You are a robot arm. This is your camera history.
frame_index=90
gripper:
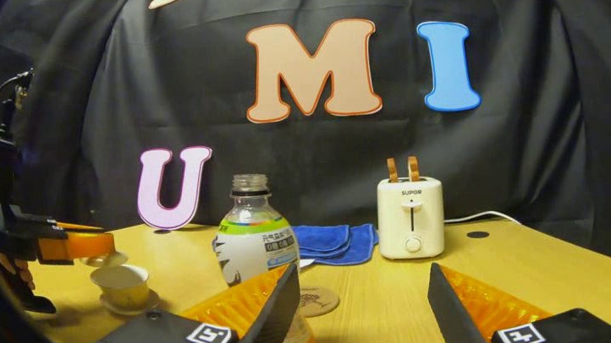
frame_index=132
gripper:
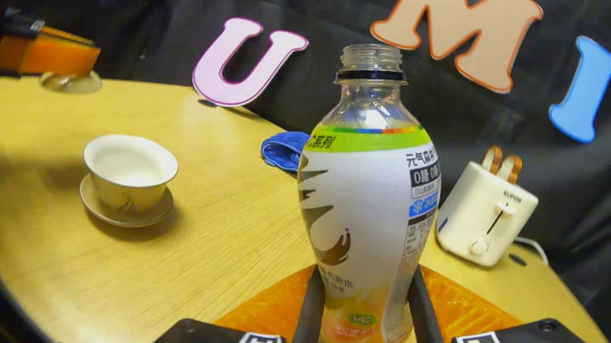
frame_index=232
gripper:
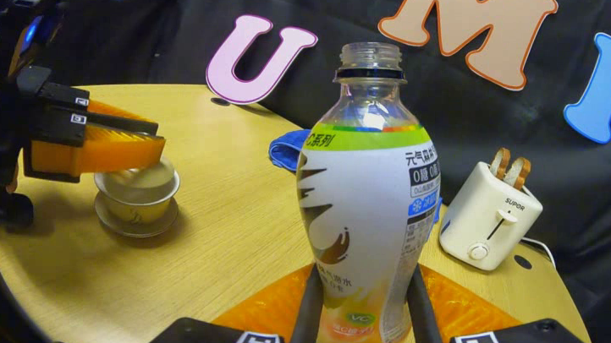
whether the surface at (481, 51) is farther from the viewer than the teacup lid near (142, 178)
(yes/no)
yes
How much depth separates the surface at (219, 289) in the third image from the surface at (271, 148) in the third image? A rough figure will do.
~12 inches
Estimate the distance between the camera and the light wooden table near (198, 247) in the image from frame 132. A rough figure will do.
~10 inches
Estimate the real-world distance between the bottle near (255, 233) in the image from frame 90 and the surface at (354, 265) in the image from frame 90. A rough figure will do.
~15 inches
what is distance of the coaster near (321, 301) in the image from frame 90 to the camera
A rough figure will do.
~14 inches
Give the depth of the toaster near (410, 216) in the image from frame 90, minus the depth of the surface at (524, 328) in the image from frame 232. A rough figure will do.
17 inches
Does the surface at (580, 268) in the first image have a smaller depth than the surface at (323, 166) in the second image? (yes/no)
no
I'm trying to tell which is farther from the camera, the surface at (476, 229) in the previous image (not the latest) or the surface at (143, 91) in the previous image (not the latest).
the surface at (143, 91) in the previous image (not the latest)
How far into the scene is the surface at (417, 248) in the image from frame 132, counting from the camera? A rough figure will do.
~4 inches
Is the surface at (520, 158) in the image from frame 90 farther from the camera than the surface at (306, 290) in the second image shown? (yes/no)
yes
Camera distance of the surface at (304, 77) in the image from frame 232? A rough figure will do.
~28 inches
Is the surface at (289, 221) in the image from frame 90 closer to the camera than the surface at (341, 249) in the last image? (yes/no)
no
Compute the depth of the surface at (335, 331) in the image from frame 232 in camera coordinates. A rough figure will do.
~5 inches
